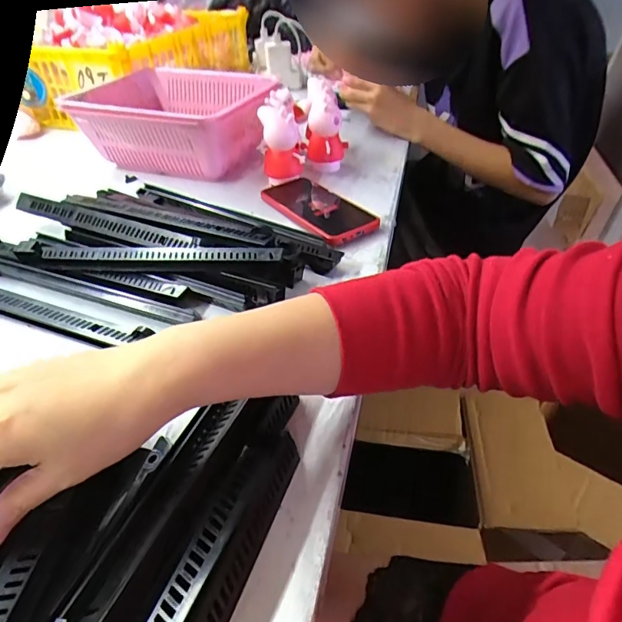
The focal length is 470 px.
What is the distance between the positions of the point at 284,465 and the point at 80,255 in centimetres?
31.7

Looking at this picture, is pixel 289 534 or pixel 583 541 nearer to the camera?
pixel 289 534

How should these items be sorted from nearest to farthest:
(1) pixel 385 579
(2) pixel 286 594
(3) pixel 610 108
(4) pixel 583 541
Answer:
(2) pixel 286 594, (1) pixel 385 579, (4) pixel 583 541, (3) pixel 610 108

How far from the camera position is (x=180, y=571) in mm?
245

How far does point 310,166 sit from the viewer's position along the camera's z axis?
0.672 metres

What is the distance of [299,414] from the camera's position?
0.355 meters

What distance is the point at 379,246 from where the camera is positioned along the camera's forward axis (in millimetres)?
538

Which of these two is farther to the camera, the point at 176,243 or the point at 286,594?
the point at 176,243

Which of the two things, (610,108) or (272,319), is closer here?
(272,319)

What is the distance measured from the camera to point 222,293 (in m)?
0.445

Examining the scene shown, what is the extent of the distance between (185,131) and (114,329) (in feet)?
0.989

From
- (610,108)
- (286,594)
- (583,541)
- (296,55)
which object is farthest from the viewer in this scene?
(296,55)

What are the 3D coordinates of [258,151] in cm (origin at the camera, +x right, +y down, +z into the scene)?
(-7.8, -23.5, 69.0)

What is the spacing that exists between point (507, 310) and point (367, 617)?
319 millimetres

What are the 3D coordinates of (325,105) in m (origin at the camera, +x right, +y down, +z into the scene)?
(0.019, -0.271, 0.616)

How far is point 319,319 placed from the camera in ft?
0.928

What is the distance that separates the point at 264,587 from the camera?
0.869ft

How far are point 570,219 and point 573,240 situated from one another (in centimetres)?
11.6

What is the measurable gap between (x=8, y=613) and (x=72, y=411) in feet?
0.352

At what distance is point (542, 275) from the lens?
27.7cm

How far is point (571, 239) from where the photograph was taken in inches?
52.19

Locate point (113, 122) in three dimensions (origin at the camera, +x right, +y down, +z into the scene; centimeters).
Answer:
(-25.9, -24.7, 61.2)

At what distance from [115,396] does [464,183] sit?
0.804 m
